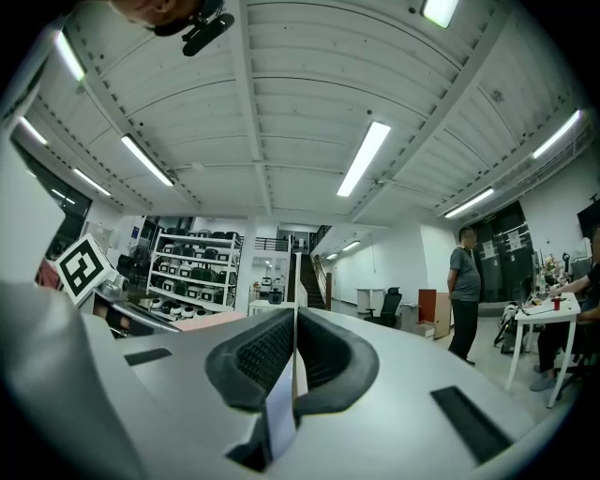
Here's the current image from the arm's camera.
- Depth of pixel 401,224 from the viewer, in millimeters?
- 2980 millimeters
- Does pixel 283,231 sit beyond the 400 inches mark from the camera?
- no
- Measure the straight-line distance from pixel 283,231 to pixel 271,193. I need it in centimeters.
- 408.1 centimeters
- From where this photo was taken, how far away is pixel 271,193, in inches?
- 110.4 inches
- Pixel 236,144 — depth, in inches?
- 65.7 inches
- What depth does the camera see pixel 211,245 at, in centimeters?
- 290.3 centimeters
